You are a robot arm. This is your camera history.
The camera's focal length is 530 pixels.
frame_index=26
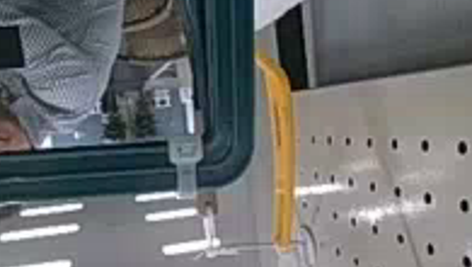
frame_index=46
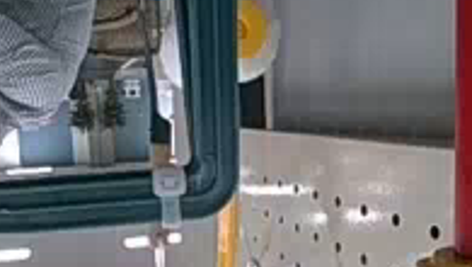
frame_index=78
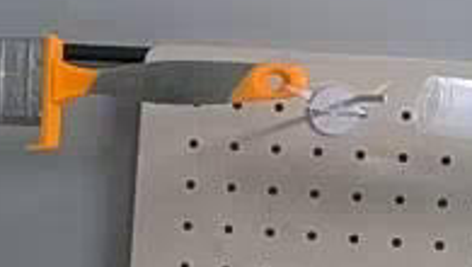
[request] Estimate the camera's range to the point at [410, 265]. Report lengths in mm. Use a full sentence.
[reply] Looking through the camera, the point at [410, 265] is about 361mm away.
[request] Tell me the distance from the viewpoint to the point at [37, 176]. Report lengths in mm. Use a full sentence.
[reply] The point at [37, 176] is at a depth of 402mm.
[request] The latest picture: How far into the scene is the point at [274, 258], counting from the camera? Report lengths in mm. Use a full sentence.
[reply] In camera coordinates, the point at [274, 258] has a depth of 363mm.
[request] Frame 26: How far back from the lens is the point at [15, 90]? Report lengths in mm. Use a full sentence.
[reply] The estimated depth of the point at [15, 90] from the camera is 1089mm.
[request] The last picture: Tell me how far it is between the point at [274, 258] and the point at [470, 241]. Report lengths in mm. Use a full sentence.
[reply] The real-world distance between the point at [274, 258] and the point at [470, 241] is approximately 134mm.
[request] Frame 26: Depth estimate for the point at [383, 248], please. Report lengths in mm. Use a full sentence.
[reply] The point at [383, 248] appears at a camera distance of 341mm.
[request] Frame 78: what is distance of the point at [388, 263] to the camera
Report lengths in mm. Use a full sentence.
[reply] The distance between the camera and the point at [388, 263] comes out to 361mm.
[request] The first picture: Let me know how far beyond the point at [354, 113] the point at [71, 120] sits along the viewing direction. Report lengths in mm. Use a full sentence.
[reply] The depth gap between the point at [354, 113] and the farther point at [71, 120] is 802mm.
